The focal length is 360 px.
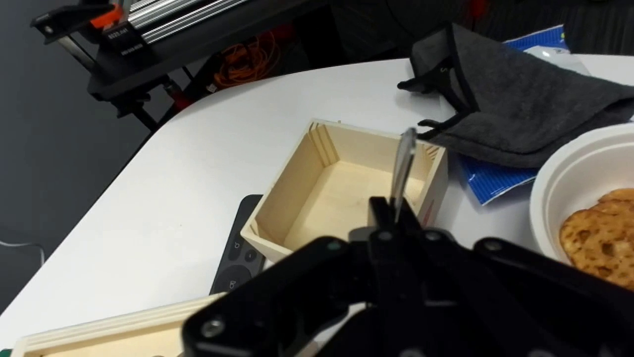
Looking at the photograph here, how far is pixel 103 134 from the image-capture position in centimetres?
151.7

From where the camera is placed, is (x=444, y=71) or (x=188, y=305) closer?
(x=188, y=305)

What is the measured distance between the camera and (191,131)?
0.50m

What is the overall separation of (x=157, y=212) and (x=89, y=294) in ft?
0.36

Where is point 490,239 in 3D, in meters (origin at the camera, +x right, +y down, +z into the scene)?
(0.058, 0.020, 0.125)

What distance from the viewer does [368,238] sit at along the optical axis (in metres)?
0.13

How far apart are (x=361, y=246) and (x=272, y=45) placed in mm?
1808

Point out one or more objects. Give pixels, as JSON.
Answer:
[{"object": "metal spoon", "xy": [403, 163]}]

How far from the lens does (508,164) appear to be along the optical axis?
0.28m

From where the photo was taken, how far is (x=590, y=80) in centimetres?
26.8

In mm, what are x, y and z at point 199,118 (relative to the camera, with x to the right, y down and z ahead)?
(-169, -86, 510)

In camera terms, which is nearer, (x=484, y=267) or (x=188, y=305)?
(x=484, y=267)

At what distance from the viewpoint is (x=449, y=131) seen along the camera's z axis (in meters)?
0.28

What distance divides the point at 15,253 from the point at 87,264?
1124 millimetres

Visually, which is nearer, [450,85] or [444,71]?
[450,85]

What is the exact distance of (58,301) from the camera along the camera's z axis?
41.0 cm

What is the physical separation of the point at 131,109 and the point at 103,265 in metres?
0.25

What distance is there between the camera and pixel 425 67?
0.39 metres
